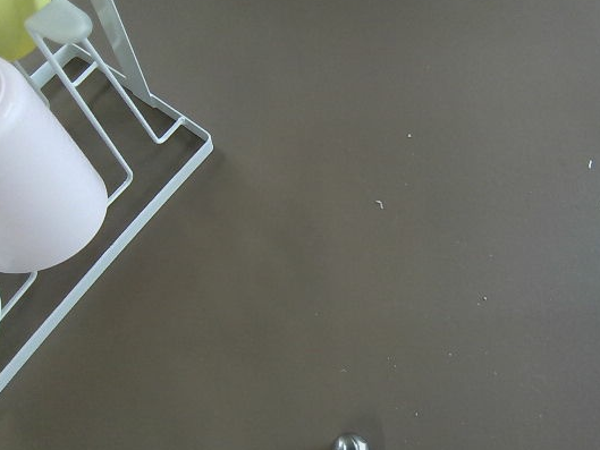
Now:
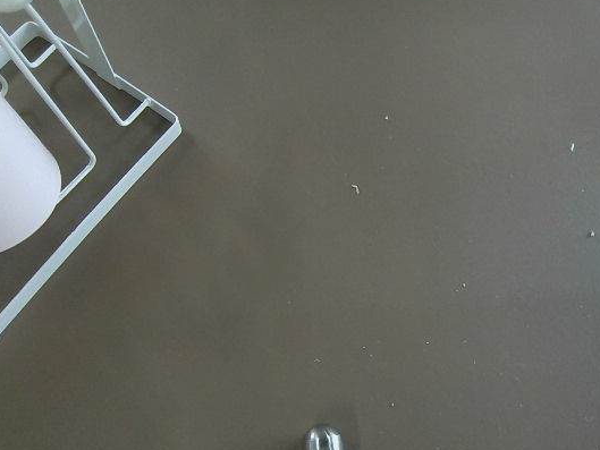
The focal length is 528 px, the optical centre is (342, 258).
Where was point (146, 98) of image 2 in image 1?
[180, 116]
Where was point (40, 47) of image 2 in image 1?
[79, 66]
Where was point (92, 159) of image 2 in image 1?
[129, 175]
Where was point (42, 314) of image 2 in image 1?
[82, 324]
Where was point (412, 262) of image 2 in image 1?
[435, 276]
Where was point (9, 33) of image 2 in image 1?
[53, 53]
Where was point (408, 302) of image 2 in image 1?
[431, 314]
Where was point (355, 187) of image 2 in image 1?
[379, 203]
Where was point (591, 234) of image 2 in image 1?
out of view
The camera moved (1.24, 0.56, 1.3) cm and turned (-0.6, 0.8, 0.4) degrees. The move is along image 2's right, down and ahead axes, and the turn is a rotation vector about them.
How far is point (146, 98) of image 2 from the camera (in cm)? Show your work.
Same point in image 1: (180, 116)
Lens distortion: small
Corrected for the turn = (180, 116) rotated by (0.6, -0.8, -0.4) degrees = (170, 111)
Disparity in x = 170 - 146 = 24 px
Pixels from centre = 170 - 342 = -172 px
Depth = (focal length × move right - pixels from centre × move ahead) / disparity = (528 × 1.24 - (-172) × 1.3) / 24 = (654.72 - (-223.6)) / 24 = 878.32 / 24 = 36.6 cm
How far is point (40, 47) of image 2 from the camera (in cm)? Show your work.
Same point in image 1: (79, 66)
Lens distortion: small
Corrected for the turn = (79, 66) rotated by (0.6, -0.8, -0.4) degrees = (67, 60)
Disparity in x = 67 - 40 = 27 px
Pixels from centre = 67 - 342 = -275 px
Depth = (focal length × move right - pixels from centre × move ahead) / disparity = (528 × 1.24 - (-275) × 1.3) / 27 = (654.72 - (-357.5)) / 27 = 1012.22 / 27 = 37.5 cm
